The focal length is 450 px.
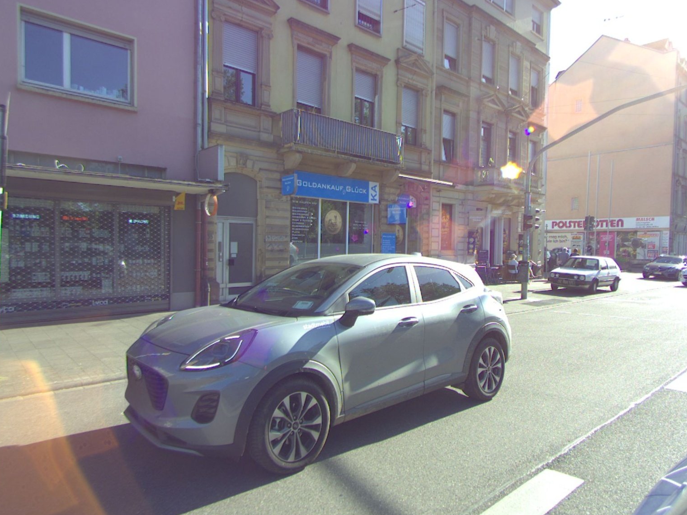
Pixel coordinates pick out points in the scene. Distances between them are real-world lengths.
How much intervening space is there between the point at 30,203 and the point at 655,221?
49.7 meters

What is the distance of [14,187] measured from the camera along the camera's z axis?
320 inches

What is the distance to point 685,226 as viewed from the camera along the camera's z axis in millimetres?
44587

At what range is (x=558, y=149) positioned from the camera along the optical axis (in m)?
50.8

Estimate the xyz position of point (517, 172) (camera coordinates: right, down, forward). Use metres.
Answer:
(7.62, -3.58, 20.24)

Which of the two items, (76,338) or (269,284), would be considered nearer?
(269,284)

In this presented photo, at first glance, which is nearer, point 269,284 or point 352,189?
point 269,284

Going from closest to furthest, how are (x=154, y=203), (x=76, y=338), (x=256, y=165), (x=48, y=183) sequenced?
(x=76, y=338)
(x=48, y=183)
(x=154, y=203)
(x=256, y=165)

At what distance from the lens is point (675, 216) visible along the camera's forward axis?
42.5 metres

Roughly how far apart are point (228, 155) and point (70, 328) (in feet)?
18.5

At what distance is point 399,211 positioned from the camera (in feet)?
51.9

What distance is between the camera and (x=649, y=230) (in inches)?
1624

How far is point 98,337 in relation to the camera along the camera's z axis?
7.46 m

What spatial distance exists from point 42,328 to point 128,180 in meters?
3.21

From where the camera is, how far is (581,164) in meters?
48.8

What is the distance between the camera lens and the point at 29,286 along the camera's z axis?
8.79 m

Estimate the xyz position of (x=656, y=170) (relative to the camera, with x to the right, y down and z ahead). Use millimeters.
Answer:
(28907, -7837, 43522)

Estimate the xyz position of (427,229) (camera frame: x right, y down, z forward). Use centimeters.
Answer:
(322, -106, 1761)

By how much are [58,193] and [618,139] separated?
50660 mm

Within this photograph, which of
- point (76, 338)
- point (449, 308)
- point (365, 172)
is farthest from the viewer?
point (365, 172)

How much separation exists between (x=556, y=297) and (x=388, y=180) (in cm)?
691

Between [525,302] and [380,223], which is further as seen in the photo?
[380,223]

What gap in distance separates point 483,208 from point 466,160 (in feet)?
6.76
